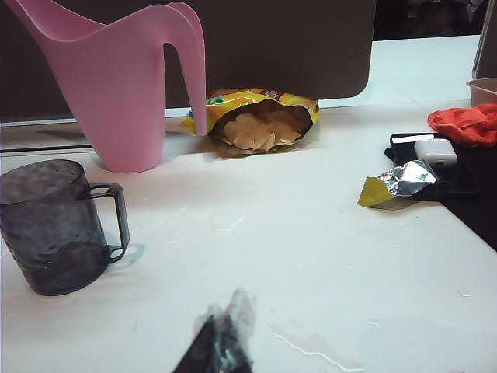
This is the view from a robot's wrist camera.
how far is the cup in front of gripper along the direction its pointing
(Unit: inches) approximately 6.2 inches
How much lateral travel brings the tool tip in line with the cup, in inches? left by 6.1 inches
